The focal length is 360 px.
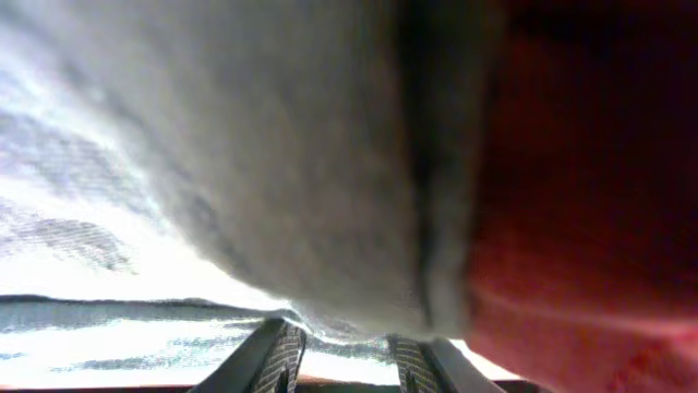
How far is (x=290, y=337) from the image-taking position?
0.308ft

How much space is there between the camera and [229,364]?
6.2cm

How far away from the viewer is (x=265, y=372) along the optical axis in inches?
2.65
